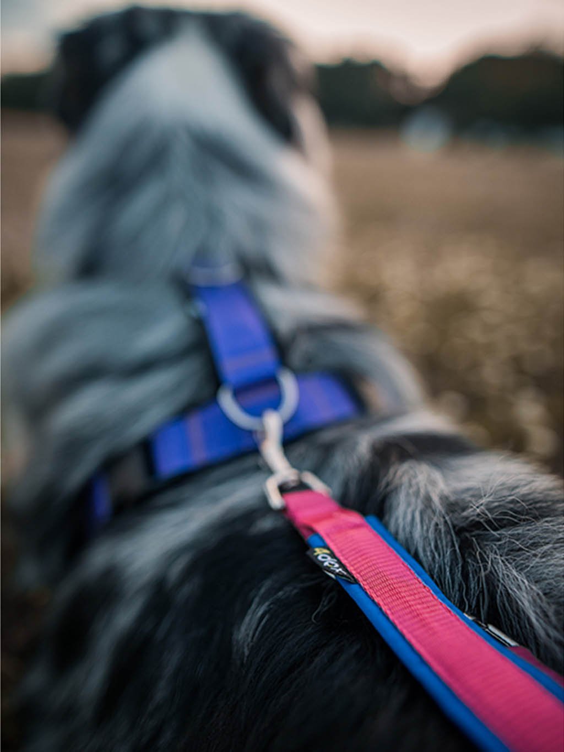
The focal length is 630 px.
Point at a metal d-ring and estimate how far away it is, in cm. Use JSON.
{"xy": [255, 420], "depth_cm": 36.8}
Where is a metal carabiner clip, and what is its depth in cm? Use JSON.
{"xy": [281, 463], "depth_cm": 34.4}
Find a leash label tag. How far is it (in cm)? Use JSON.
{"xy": [329, 563], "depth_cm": 27.1}
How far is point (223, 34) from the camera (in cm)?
53.3
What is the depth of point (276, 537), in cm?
30.9
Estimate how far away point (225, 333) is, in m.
0.400
